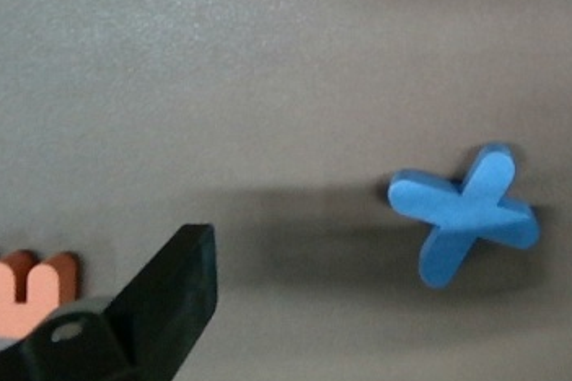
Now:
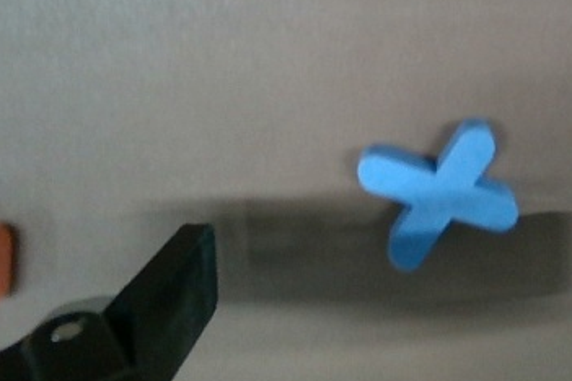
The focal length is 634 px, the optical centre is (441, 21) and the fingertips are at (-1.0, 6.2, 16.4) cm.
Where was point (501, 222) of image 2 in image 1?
[524, 239]
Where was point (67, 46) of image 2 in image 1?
[123, 89]
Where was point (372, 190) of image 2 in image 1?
[402, 212]
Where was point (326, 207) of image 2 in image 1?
[361, 227]
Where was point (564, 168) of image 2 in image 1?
out of view
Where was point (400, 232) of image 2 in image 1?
[429, 251]
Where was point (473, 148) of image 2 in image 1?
[494, 171]
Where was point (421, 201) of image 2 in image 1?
[448, 221]
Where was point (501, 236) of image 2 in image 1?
[524, 252]
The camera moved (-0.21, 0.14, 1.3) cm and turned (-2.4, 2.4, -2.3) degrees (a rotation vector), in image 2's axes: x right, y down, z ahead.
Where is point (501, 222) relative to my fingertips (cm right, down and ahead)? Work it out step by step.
Same point in image 1: (524, 239)
Lens distortion: small
With the camera's turn undone = (524, 239) rotated by (2.4, -2.4, 2.3) degrees = (488, 211)
Parallax in x = 488 - 501 = -13 px
Pixels from centre = 488 - 441 = 47 px
Depth = (focal length * move right - pixels from centre * move ahead) / parallax = (634 * (-0.21) - 47 * 1.3) / (-13) = (-133.14 - 61.1) / (-13) = -194.24 / (-13) = 14.9 cm
Right of the camera = (x - centre x) * depth / focal length = (501 - 441) * 14.9 / 634 = 1.4 cm
Down from the camera = (y - centre y) * depth / focal length = (222 - 21) * 14.9 / 634 = 4.7 cm
Offset = (right, down, depth) - fingertips = (1.4, 4.7, 14.9) - (-1.0, 6.2, 16.4) = (2.4, -1.5, -1.5) cm
Would the fingertips close on that exact spot? maybe
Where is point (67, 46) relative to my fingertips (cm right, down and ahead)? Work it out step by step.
Same point in image 1: (123, 89)
Lens distortion: small
With the camera's turn undone = (123, 89) rotated by (2.4, -2.4, 2.3) degrees = (88, 50)
Parallax in x = 88 - 67 = 21 px
Pixels from centre = 88 - 441 = -353 px
Depth = (focal length * move right - pixels from centre * move ahead) / parallax = (634 * (-0.21) - (-353) * 1.3) / 21 = (-133.14 - (-458.9)) / 21 = 325.76 / 21 = 15.5 cm
Right of the camera = (x - centre x) * depth / focal length = (67 - 441) * 15.5 / 634 = -9.1 cm
Down from the camera = (y - centre y) * depth / focal length = (46 - 21) * 15.5 / 634 = 0.6 cm
Offset = (right, down, depth) - fingertips = (-9.1, 0.6, 15.5) - (-1.0, 6.2, 16.4) = (-8.1, -5.6, -0.9) cm
Would the fingertips close on that exact spot? no
